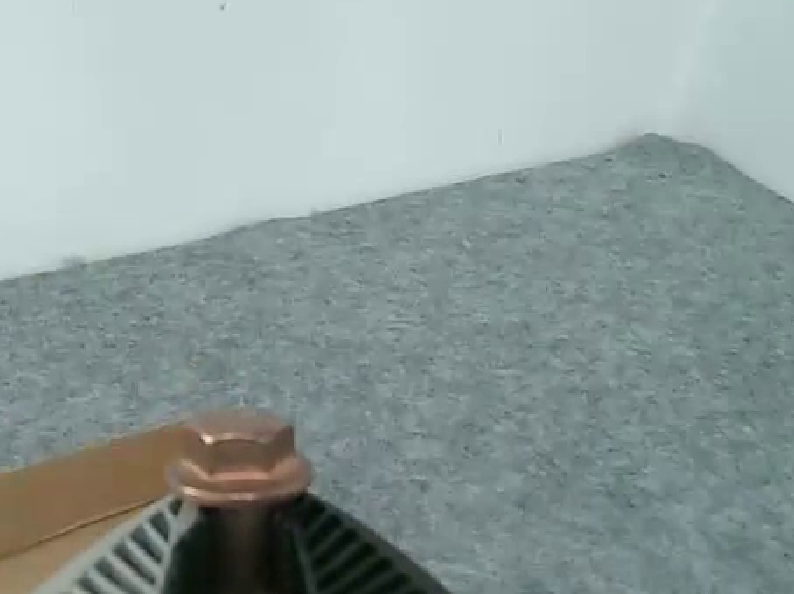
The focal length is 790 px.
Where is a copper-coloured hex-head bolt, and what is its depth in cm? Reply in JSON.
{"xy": [240, 463], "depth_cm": 10.2}
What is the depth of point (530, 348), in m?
0.38
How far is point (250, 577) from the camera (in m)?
0.11
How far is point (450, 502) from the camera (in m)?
0.31
